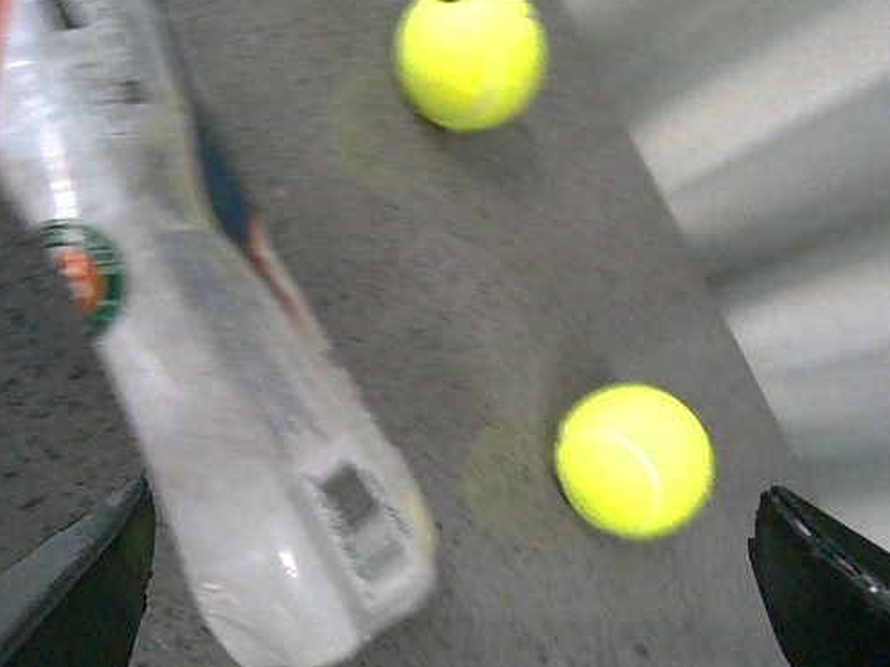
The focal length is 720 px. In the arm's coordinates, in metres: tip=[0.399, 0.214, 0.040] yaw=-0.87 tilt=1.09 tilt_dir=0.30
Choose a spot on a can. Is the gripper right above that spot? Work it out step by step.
Can: at (27, 6)
Spot straight below the gripper: (99, 585)
Gap right in the image ~ -0.063 m
Gap up in the image ~ 0.122 m
Image right, in the arm's axes = (cos(yaw), sin(yaw)) = (cos(-0.87), sin(-0.87)) = (0.645, -0.764)
Image up, in the arm's axes = (-sin(yaw), cos(yaw)) = (0.764, 0.645)
Move = gap right * image right + gap up * image up = -0.063 * (0.645, -0.764) + 0.122 * (0.764, 0.645) = (0.053, 0.127) m
New position = tip + move = (0.399, 0.214) + (0.053, 0.127) = (0.452, 0.341) m
Length of the move = sqrt(0.053**2 + 0.127**2) = 0.138 m
Lined up (within 0.02 m)? 0.138 >= 0.02, so no
